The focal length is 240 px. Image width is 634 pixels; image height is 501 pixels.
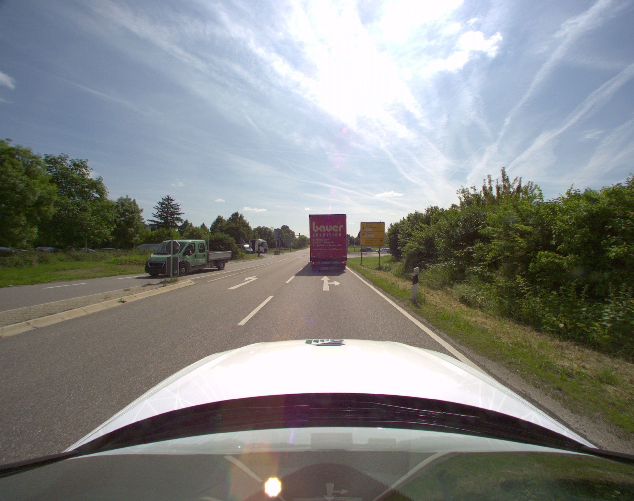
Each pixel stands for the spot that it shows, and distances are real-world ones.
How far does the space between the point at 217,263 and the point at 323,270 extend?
8027mm

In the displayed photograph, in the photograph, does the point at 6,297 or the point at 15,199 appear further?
the point at 15,199

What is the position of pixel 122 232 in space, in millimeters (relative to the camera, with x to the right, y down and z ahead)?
(-24994, -2071, 29842)

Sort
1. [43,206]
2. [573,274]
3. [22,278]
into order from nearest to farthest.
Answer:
[573,274], [22,278], [43,206]

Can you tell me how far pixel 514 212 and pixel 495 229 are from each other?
76cm

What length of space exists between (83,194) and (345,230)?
2404cm

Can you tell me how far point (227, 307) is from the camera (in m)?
6.27

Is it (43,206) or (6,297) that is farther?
(43,206)

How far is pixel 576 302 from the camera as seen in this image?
4883mm

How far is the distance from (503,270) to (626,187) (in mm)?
3252

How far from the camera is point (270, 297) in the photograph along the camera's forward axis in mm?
7460

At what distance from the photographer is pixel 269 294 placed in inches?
321

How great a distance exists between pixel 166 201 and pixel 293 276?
7689 cm

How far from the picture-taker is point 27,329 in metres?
4.39

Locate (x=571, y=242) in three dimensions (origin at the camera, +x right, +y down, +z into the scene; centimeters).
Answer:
(574, -16, 545)

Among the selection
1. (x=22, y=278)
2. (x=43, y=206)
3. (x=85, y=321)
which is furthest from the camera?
(x=43, y=206)

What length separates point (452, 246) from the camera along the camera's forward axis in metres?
11.7

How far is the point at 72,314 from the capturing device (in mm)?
5240

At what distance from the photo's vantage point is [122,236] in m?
30.5

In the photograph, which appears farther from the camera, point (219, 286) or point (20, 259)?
point (20, 259)

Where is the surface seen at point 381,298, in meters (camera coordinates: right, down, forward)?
(1.86, 1.50, 7.38)

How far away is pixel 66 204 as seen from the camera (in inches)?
769

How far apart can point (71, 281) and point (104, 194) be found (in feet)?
54.3
